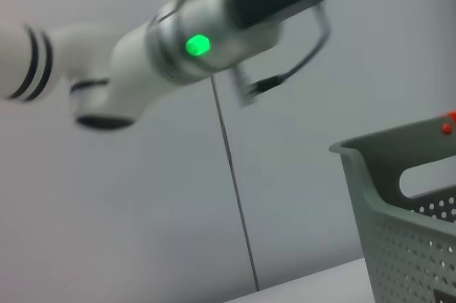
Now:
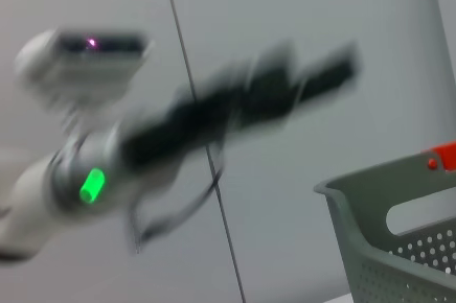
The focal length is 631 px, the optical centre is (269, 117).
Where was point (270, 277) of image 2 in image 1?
[279, 241]
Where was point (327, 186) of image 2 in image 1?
[343, 146]
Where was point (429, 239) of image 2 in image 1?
[441, 203]
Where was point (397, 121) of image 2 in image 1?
[410, 91]
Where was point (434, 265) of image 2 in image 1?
[445, 229]
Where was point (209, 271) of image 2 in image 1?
[220, 233]
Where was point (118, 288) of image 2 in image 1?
[130, 248]
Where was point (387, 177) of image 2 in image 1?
[401, 140]
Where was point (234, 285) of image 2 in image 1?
[244, 248]
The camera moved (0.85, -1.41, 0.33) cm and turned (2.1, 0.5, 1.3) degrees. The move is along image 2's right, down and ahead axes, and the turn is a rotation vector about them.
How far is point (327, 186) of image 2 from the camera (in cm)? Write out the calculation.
In image 1: (343, 146)
Lens distortion: small
Corrected for the turn = (343, 146) rotated by (-2.1, -0.5, -1.3) degrees = (338, 168)
Disparity in y = 168 − 186 = -18 px
Pixels from centre = 168 − 117 = 51 px
Depth = (focal length × move down − pixels from centre × move ahead) ÷ disparity = (631 × (-1.41) − 51 × 0.33) ÷ (-18) = (-889.71 − 16.83) ÷ (-18) = -906.54 ÷ (-18) = 50.4 cm
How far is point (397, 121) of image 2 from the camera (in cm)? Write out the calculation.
In image 1: (410, 91)
Lens distortion: small
Corrected for the turn = (410, 91) rotated by (-2.1, -0.5, -1.3) degrees = (404, 111)
Disparity in y = 111 − 121 = -10 px
Pixels from centre = 111 − 117 = -6 px
Depth = (focal length × move down − pixels from centre × move ahead) ÷ disparity = (631 × (-1.41) − (-6) × 0.33) ÷ (-10) = (-889.71 − (-1.98)) ÷ (-10) = -887.73 ÷ (-10) = 88.8 cm
